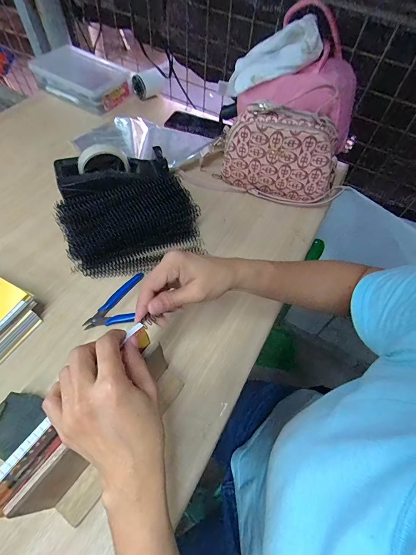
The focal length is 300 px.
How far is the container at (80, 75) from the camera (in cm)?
79.6
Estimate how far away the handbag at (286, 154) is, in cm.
59.0
